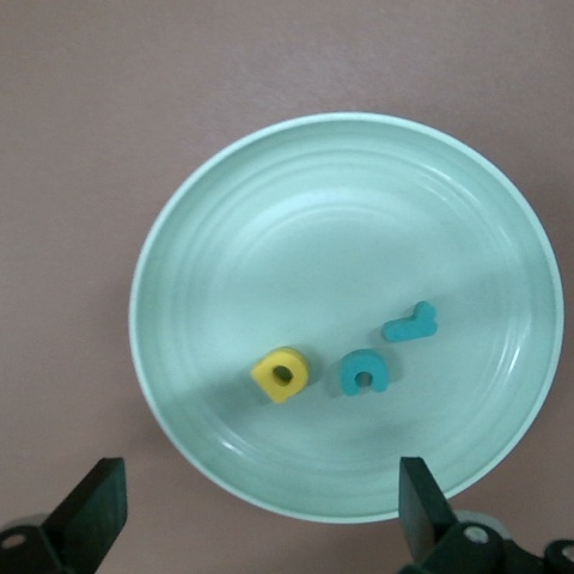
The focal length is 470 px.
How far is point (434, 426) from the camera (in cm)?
23.9
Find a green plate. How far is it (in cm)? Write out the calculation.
Location: (207, 215)
Endpoints: (142, 388), (549, 244)
Span in pixels = √((549 - 142)² + (388 - 244)²) = 432 px
Actual span ≈ 19.5 cm
Depth = focal length · actual span / span in pixels = 470 · 19.5 / 432 = 21.2 cm
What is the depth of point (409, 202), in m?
0.22
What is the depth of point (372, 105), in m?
0.21
